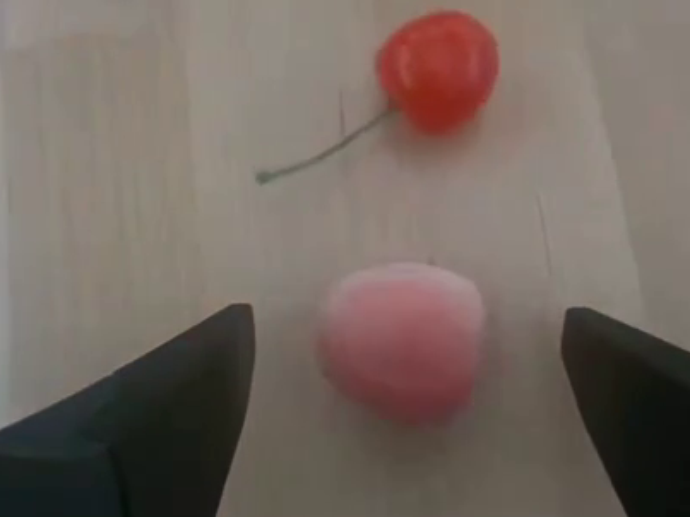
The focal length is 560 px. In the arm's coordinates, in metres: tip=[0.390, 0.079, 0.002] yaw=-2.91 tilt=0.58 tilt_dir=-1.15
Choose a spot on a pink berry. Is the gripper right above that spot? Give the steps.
Pink berry: at (404, 315)
Going straight down, the gripper lands at: (420, 343)
Offset right in the picture ≈ -0.002 m
Offset up in the picture ≈ 0.005 m
Picture right, in the arm's axes = (cos(yaw), sin(yaw)) = (cos(-2.91), sin(-2.91)) = (-0.973, -0.230)
Picture up, in the arm's axes = (-sin(yaw), cos(yaw)) = (0.230, -0.973)
Move = offset right × picture right + offset up × picture up = -0.002 × (-0.973, -0.230) + 0.005 × (0.230, -0.973) = (0.003, -0.004) m
Goal = tip + move = (0.390, 0.079) + (0.003, -0.004) = (0.393, 0.075) m
Length of the move = √(0.003² + (-0.004)²) = 0.005 m
Lined up (within 0.02 m)? 0.005 < 0.02, so yes
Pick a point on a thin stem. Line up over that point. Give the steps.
Thin stem: at (264, 177)
Going straight down, the gripper lands at: (420, 343)
Offset right in the picture ≈ -0.035 m
Offset up in the picture ≈ 0.038 m
Picture right, in the arm's axes = (cos(yaw), sin(yaw)) = (cos(-2.91), sin(-2.91)) = (-0.973, -0.230)
Picture up, in the arm's axes = (-sin(yaw), cos(yaw)) = (0.230, -0.973)
Move = offset right × picture right + offset up × picture up = -0.035 × (-0.973, -0.230) + 0.038 × (0.230, -0.973) = (0.043, -0.029) m
Goal = tip + move = (0.390, 0.079) + (0.043, -0.029) = (0.433, 0.050) m
Length of the move = √(0.043² + (-0.029)²) = 0.052 m
Lined up already (within 0.02 m)? 0.052 ≥ 0.02, so no
